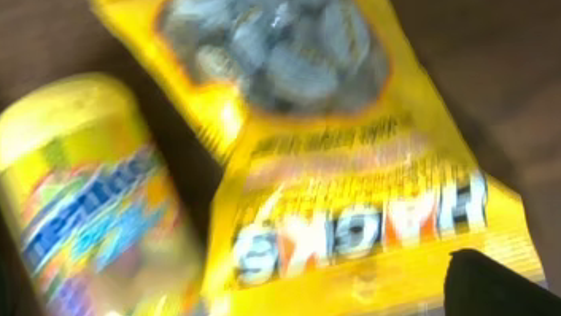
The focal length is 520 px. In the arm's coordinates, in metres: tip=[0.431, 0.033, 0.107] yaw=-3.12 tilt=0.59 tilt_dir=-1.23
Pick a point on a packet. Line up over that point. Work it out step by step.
Packet: at (253, 19)
Spot straight below the gripper: (267, 239)
Error right in the picture ≈ -0.004 m
Error up in the picture ≈ 0.074 m
Picture right, in the arm's axes = (cos(yaw), sin(yaw)) = (cos(-3.12), sin(-3.12)) = (-1.000, -0.022)
Picture up, in the arm's axes = (-sin(yaw), cos(yaw)) = (0.022, -1.000)
Move = error right × picture right + error up × picture up = -0.004 × (-1.000, -0.022) + 0.074 × (0.022, -1.000) = (0.006, -0.074) m
Goal = tip + move = (0.431, 0.033) + (0.006, -0.074) = (0.437, -0.041) m
Length of the move = √(0.006² + (-0.074)²) = 0.074 m
Lined up before moving (within 0.02 m)? 0.074 ≥ 0.02, so no
